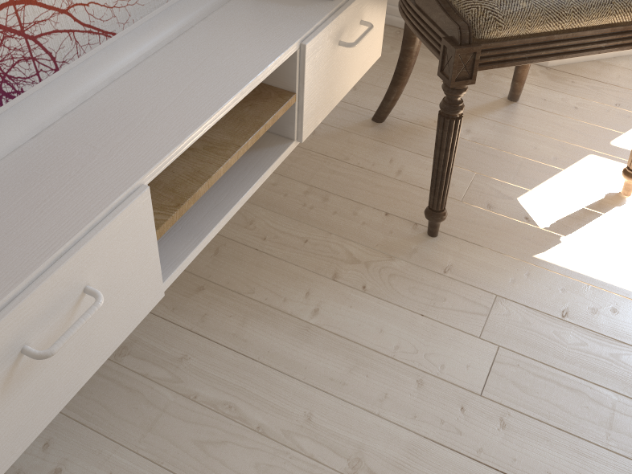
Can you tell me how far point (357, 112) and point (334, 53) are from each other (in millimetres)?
529

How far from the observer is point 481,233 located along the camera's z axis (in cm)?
144

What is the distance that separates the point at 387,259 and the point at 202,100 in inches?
22.1

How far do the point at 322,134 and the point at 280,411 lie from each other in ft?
2.45

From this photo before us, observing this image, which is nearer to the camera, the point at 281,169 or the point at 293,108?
the point at 293,108

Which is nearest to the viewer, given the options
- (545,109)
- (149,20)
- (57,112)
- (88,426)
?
(57,112)

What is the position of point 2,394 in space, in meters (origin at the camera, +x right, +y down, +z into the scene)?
(-0.31, 0.16, 0.72)

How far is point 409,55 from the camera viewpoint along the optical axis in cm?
154

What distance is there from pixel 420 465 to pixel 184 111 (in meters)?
0.62

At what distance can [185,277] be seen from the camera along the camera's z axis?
4.32 ft

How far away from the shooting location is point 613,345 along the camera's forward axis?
1.24m

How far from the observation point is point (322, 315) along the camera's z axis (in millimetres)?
1267

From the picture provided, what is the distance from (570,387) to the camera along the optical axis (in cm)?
118

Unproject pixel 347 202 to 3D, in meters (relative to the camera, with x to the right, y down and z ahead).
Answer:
(0.07, -0.07, 1.49)

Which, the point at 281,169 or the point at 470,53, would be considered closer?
the point at 470,53

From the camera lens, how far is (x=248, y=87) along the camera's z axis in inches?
39.0

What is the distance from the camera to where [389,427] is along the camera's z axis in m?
1.11

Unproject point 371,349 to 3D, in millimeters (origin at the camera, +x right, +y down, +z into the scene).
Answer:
(93, 189, 1219)

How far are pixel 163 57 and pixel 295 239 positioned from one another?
0.50 meters

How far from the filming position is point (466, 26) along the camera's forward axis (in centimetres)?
114

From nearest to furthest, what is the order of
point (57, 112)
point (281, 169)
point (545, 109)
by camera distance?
point (57, 112), point (281, 169), point (545, 109)

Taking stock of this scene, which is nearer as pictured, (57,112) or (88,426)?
(57,112)

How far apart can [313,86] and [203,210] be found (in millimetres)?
288
